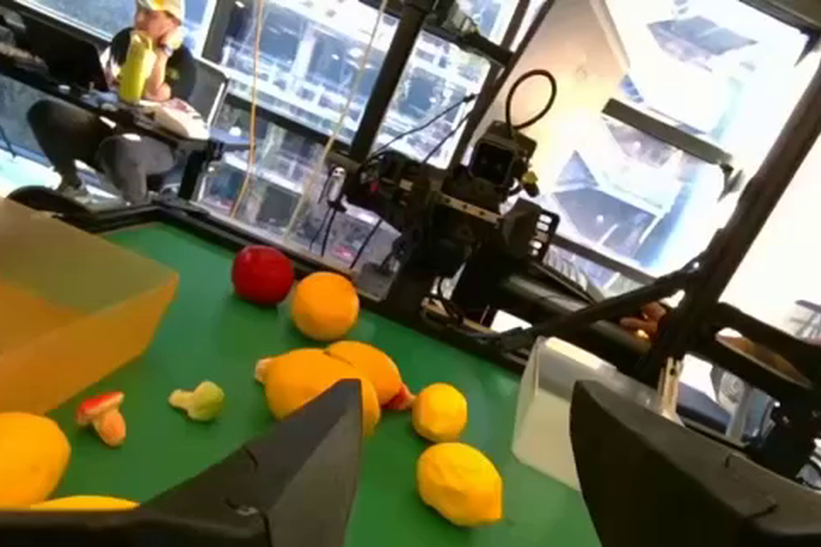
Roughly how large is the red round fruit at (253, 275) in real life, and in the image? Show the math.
Actual size ≈ 6.5 cm
Edges: (232, 275), (292, 275)
Size in the image = 292 - 232 = 60 px
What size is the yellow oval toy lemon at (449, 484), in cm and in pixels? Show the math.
Actual size ≈ 6.0 cm
Edges: (418, 484), (501, 484)
Size in the image = 501 - 418 = 83 px
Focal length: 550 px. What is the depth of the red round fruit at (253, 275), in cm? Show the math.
Distance from the camera = focal length × actual size / size in the image = 550 × 6.5 / 60 = 59.6 cm
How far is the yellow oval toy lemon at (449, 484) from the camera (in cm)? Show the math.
Distance from the camera = focal length × actual size / size in the image = 550 × 6.0 / 83 = 39.8 cm
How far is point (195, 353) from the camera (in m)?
0.466
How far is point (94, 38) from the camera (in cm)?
207.1
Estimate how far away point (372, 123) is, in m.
1.083
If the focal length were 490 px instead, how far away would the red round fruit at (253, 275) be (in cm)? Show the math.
Distance from the camera = focal length × actual size / size in the image = 490 × 6.5 / 60 = 53.1 cm
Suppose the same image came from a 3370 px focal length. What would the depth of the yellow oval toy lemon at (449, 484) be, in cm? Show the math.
Distance from the camera = focal length × actual size / size in the image = 3370 × 6.0 / 83 = 243.6 cm
